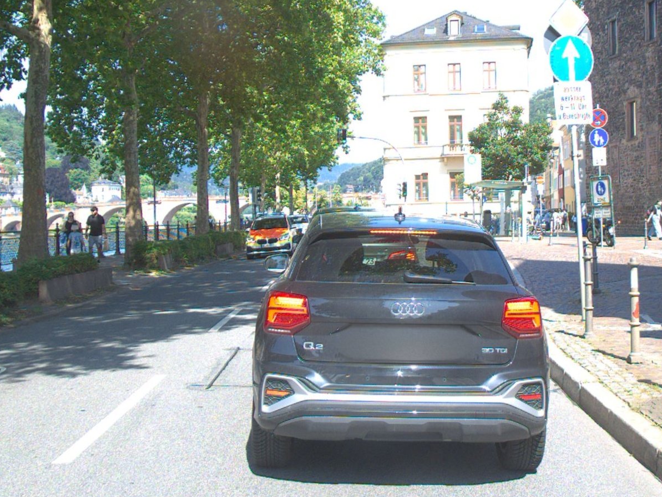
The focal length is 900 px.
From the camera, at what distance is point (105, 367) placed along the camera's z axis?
9.39 m

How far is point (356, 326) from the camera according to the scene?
4906 mm

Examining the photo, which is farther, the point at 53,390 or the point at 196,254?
the point at 196,254

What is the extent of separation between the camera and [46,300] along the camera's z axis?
1702 cm

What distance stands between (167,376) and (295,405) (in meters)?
3.79

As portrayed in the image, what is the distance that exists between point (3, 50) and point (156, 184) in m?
26.6

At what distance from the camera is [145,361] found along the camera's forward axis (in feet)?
31.4

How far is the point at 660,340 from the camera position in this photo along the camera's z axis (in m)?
8.99

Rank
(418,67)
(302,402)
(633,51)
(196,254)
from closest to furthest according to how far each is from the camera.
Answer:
1. (302,402)
2. (196,254)
3. (633,51)
4. (418,67)

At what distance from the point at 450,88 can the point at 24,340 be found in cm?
5894

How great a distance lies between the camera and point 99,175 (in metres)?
41.0

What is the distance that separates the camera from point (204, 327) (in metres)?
12.1

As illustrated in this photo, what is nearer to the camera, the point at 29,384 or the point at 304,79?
the point at 29,384

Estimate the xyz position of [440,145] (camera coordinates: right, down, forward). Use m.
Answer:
(8.39, -7.51, 68.32)

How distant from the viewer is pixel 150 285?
72.6 ft

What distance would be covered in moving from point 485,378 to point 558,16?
700 centimetres

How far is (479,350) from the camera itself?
4.97 metres

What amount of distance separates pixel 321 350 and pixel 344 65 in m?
34.2

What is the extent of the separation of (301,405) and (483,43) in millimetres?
65500

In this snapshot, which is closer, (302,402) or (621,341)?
(302,402)

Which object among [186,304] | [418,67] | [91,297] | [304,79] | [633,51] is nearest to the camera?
[186,304]

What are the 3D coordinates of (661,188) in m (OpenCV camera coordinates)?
(16.72, -2.89, 44.50)

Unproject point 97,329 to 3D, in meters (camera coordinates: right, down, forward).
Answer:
(-3.29, 1.09, 12.91)
